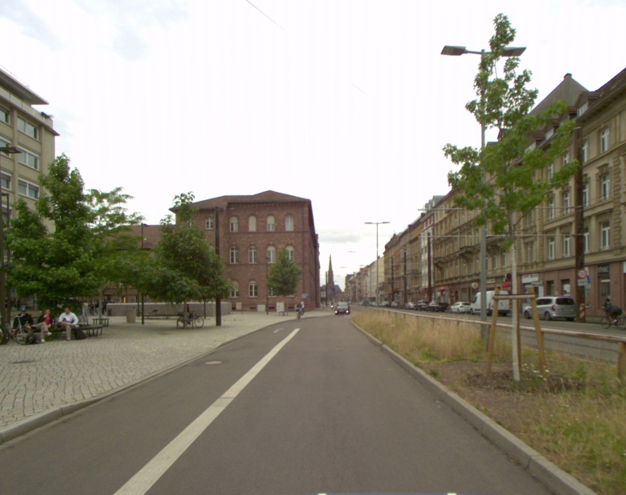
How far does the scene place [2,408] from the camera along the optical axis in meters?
5.97

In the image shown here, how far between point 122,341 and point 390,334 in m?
11.4

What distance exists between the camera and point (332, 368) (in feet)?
29.8

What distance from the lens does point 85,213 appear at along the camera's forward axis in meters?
18.0

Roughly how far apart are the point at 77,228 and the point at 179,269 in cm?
708

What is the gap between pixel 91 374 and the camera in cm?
885

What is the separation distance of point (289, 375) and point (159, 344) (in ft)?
27.2

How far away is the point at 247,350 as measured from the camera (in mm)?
12996

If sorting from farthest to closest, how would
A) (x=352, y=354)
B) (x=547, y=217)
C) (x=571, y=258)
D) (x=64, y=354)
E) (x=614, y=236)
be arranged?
1. (x=547, y=217)
2. (x=571, y=258)
3. (x=614, y=236)
4. (x=64, y=354)
5. (x=352, y=354)

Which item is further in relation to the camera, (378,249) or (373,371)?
(378,249)

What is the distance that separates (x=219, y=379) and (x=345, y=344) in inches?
269

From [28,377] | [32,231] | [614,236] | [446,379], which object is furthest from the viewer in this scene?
[614,236]

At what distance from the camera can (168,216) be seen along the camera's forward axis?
2265 centimetres

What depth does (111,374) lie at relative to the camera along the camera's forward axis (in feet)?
28.7

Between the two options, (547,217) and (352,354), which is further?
(547,217)

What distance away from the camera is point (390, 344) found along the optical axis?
39.3 feet

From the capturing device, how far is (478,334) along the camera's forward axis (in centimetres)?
1081

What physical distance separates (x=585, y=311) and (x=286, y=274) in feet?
91.3

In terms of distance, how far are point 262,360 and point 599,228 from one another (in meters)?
29.6

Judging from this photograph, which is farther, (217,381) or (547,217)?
(547,217)

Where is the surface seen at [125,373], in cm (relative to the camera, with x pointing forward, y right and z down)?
(886, -442, 299)

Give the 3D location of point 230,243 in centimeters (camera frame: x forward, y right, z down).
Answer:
(5902, -1241, -30)

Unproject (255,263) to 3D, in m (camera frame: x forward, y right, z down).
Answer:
(58.35, -8.57, 2.62)
